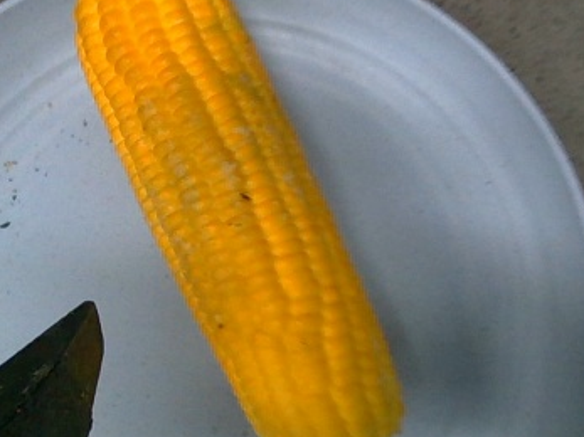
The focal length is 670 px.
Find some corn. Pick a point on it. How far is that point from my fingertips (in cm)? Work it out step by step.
Where the fingertips would meet: pixel (363, 319), depth ~ 10.0 cm
Corn: pixel (202, 135), depth ~ 17.4 cm
Forward = object depth - fingertip depth = 17.4 - 10.0 = 7.4 cm
Right of the fingertips ~ -3.6 cm
Down from the fingertips ~ -3.1 cm
Distance = sqrt(forward**2 + right**2 + down**2) = sqrt(7.4**2 + (-3.6)**2 + (-3.1)**2) = 8.8 cm
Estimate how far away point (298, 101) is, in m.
0.225
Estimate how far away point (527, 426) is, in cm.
19.4
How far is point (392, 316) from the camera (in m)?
0.209
